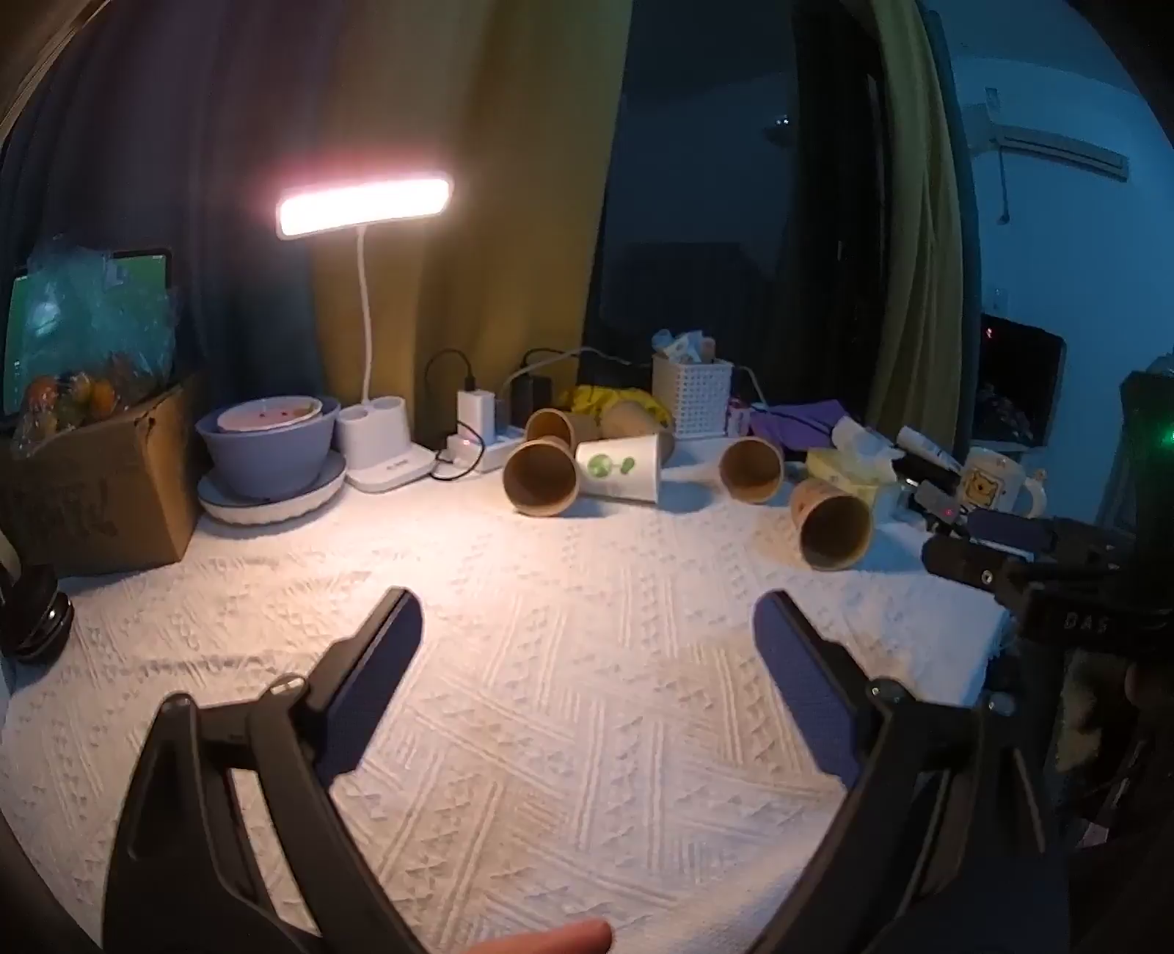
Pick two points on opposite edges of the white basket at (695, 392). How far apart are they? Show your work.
True size ≈ 11.0 cm
Edge pixels: (688, 438), (693, 364)
Size in pixels = √((693 - 688)² + (438 - 364)²) = 74 px
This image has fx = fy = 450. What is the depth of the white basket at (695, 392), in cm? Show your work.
Distance from the camera = focal length · true size / size in pixels = 450 · 11.0 / 74 = 66.9 cm
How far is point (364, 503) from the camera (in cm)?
41.4
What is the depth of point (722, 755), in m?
0.192
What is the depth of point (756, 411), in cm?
68.0
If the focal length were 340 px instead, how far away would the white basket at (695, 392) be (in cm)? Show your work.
Distance from the camera = focal length · true size / size in pixels = 340 · 11.0 / 74 = 50.5 cm
